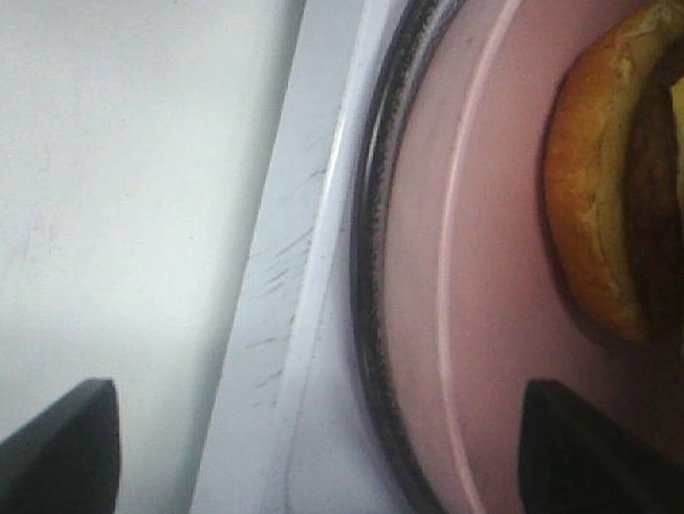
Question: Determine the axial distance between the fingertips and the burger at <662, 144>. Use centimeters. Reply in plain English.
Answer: In the gripper's forward direction, the gap from the tips to the burger at <662, 144> measures 8cm.

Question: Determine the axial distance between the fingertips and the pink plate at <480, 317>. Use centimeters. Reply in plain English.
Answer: In the gripper's forward direction, the gap from the tips to the pink plate at <480, 317> measures 9cm.

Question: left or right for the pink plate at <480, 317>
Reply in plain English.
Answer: Compared with the jaws, the pink plate at <480, 317> is off to the right.

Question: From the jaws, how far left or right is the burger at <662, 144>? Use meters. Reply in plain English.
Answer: The left/right displacement of the burger at <662, 144> relative to the tool tip is 0.09m right.

